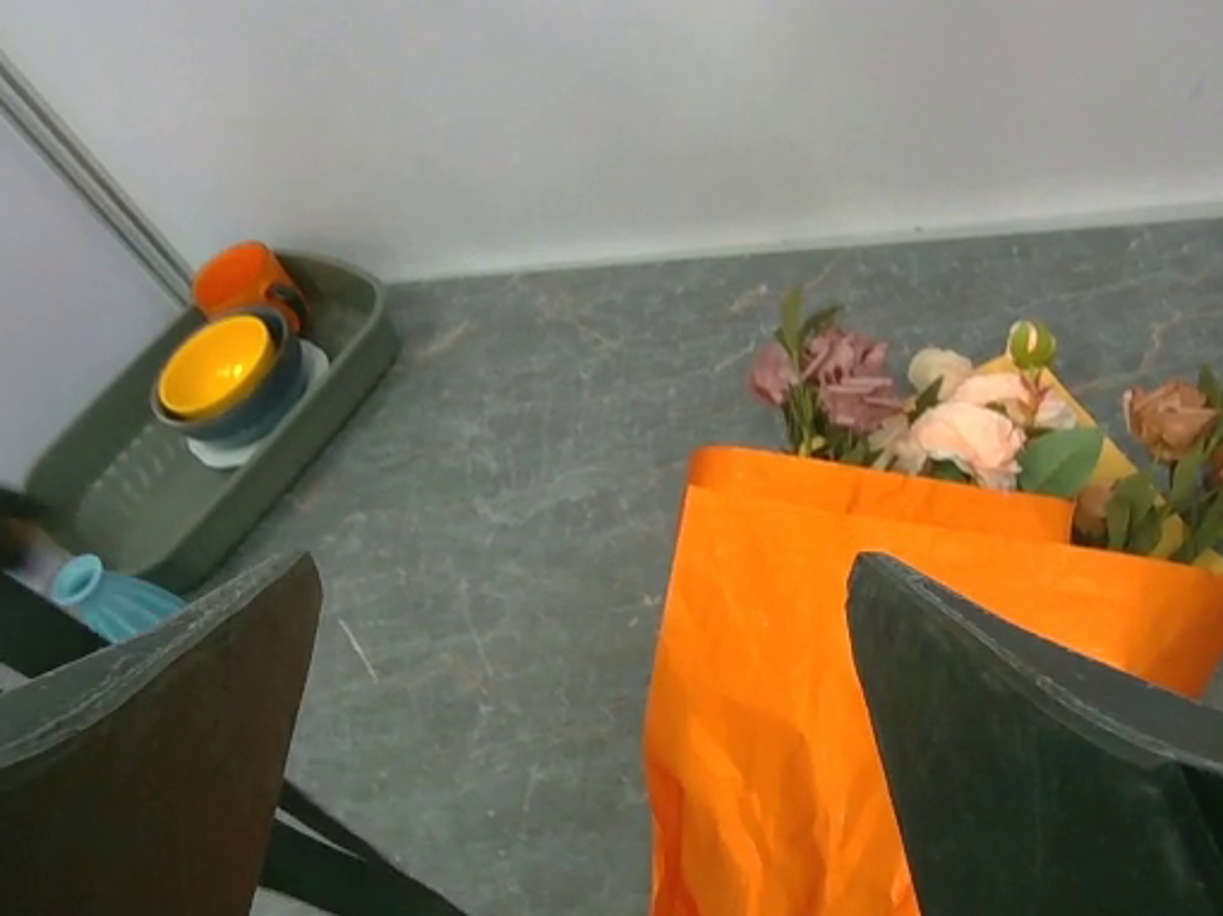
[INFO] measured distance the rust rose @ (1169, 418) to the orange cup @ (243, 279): 76.8 cm.
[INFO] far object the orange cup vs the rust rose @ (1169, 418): The orange cup.
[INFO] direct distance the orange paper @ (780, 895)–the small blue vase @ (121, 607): 48.6 cm.
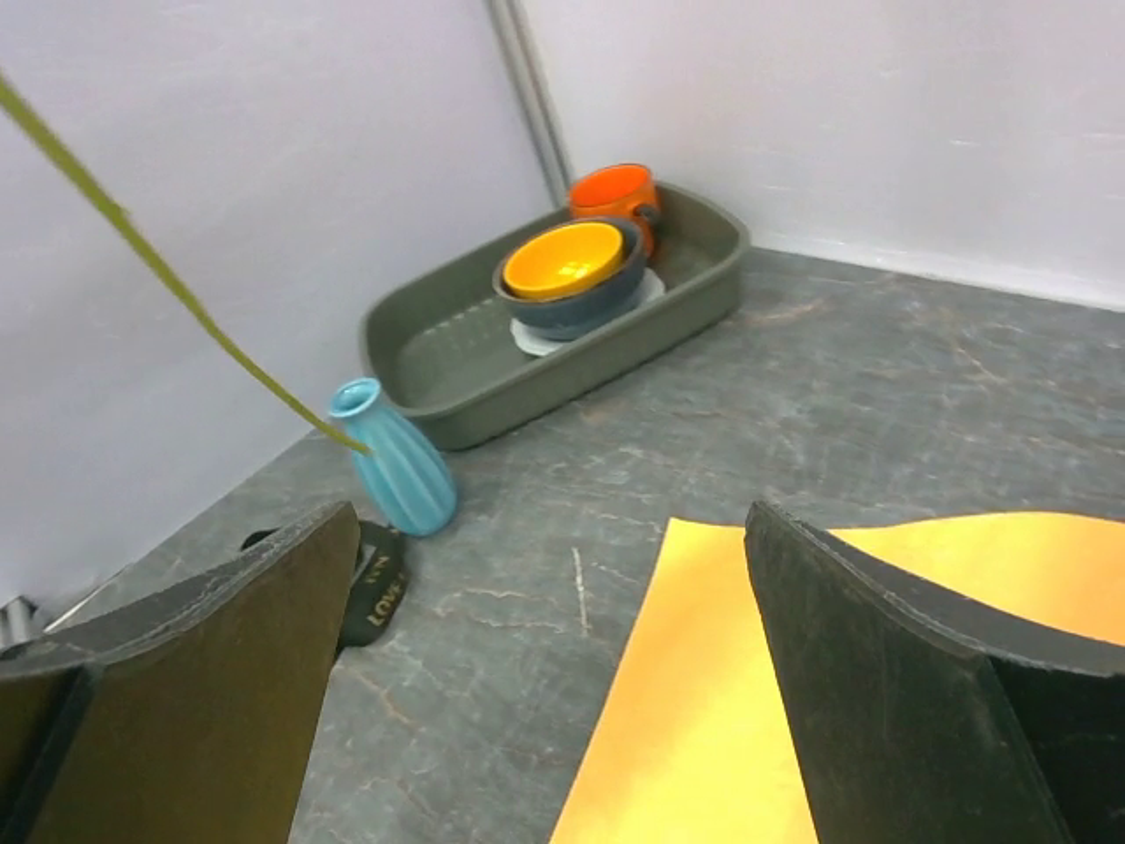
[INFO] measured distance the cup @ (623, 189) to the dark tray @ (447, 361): 24.8 cm.
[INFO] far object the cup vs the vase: The cup.
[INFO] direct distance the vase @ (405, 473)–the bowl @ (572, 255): 27.1 cm.
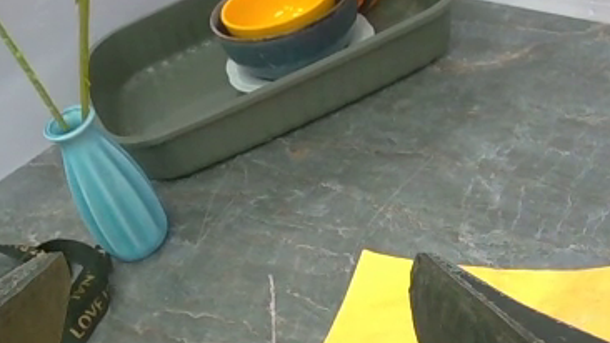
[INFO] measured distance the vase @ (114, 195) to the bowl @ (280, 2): 26.9 cm.
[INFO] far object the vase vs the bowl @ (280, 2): The bowl.
